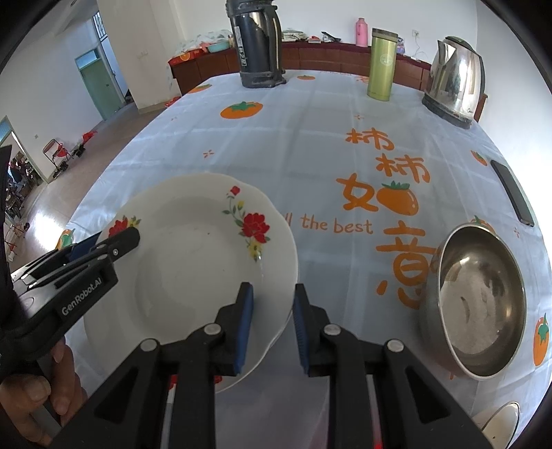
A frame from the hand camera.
Q1. What distance is the spot at pixel (217, 296) from the camera at?
A1. 14.7 cm

Q2. Estimate depth: the spot at pixel (174, 164).
A2. 29.9 cm

Q3. For the log: distance between the spot at pixel (217, 296) and the spot at pixel (174, 164)?
A3. 24.7 cm

Q4. Tell me the distance between the camera and the spot at pixel (147, 309).
A4. 14.7 cm

